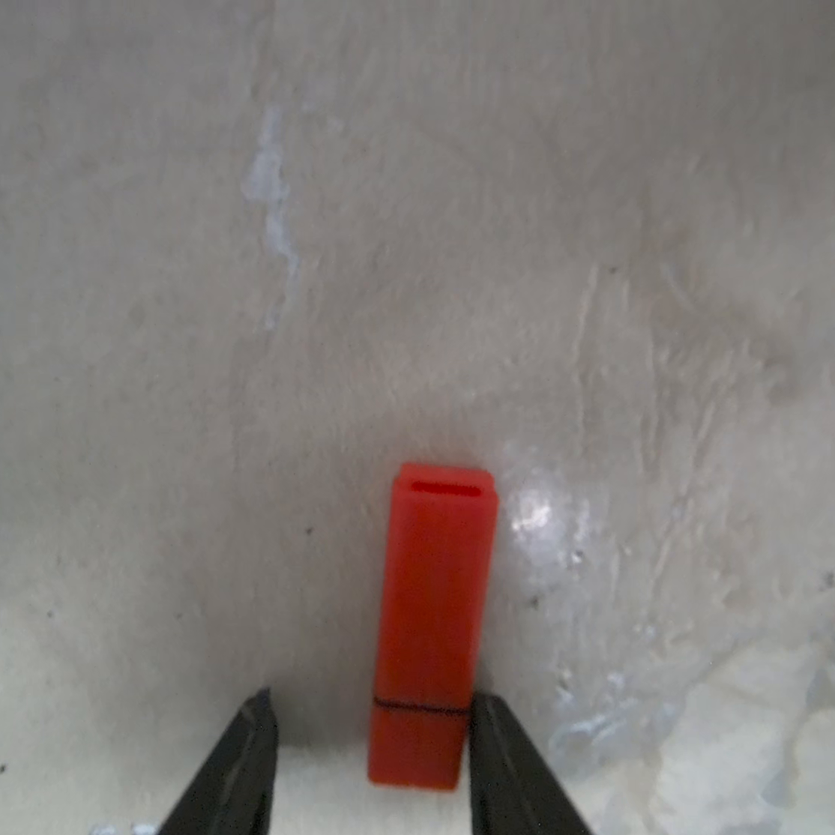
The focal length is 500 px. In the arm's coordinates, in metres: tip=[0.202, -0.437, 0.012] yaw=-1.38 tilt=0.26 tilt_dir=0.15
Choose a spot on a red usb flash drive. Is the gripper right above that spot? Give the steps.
Red usb flash drive: at (431, 623)
Spot straight below the gripper: (380, 722)
Offset right in the image ≈ 0.008 m
Offset up in the image ≈ 0.025 m
Image right, in the arm's axes = (cos(yaw), sin(yaw)) = (cos(-1.38), sin(-1.38)) = (0.190, -0.982)
Image up, in the arm's axes = (-sin(yaw), cos(yaw)) = (0.982, 0.190)
Move = offset right × image right + offset up × image up = 0.008 × (0.190, -0.982) + 0.025 × (0.982, 0.190) = (0.026, -0.003) m
New position = tip + move = (0.202, -0.437) + (0.026, -0.003) = (0.228, -0.440) m
Length of the move = √(0.026² + (-0.003)²) = 0.026 m
Lined up (within 0.02 m)? 0.026 ≥ 0.02, so no
